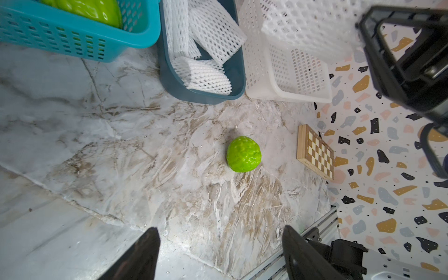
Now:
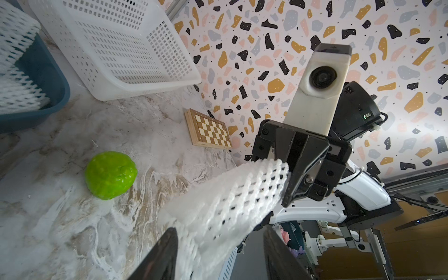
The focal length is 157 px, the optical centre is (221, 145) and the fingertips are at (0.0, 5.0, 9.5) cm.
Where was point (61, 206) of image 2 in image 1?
[211, 160]
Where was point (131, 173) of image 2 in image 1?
[258, 161]
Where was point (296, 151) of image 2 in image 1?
out of view
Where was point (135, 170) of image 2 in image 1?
[260, 159]
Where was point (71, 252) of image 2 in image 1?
[206, 194]
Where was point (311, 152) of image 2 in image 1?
out of view
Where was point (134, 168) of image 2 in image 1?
[260, 158]
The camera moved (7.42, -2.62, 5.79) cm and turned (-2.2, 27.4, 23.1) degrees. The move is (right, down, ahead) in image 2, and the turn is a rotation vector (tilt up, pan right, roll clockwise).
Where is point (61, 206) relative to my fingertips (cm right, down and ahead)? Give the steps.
Match in image 1: (211, 160)
Lens distortion: small
With the camera's turn undone = (211, 160) rotated by (2.2, -27.4, -23.1) degrees = (136, 176)
Shift in x = 136 - 61 = 75 px
Pixels from centre = 136 - 221 = -85 px
Depth = (focal length × move right - pixels from centre × move ahead) / shift = (157 × 7.42 - (-85) × 5.79) / 75 = (1164.94 - (-492.15)) / 75 = 1657.09 / 75 = 22.1 cm
Right of the camera ≈ -22.5 cm
Down from the camera ≈ 7.9 cm
From the fingertips = (right, down, depth) - fingertips = (-22.5, 7.9, 22.1) - (0.0, 5.0, 9.5) = (-22.5, 2.9, 12.6) cm
If I closed now, would that point be between the fingertips? no
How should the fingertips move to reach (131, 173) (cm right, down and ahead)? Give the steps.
Match in image 1: (258, 161)
Lens distortion: small
With the camera's turn undone = (258, 161) rotated by (2.2, -27.4, -23.1) degrees = (186, 154)
Shift in x = 186 - 131 = 55 px
Pixels from centre = 186 - 221 = -35 px
Depth = (focal length × move right - pixels from centre × move ahead) / shift = (157 × 7.42 - (-35) × 5.79) / 55 = (1164.94 - (-202.65)) / 55 = 1367.59 / 55 = 24.9 cm
Right of the camera ≈ -14.3 cm
Down from the camera ≈ 4.1 cm
From the fingertips = (right, down, depth) - fingertips = (-14.3, 4.1, 24.9) - (0.0, 5.0, 9.5) = (-14.3, -0.9, 15.4) cm
If I closed now, would that point be between the fingertips? no
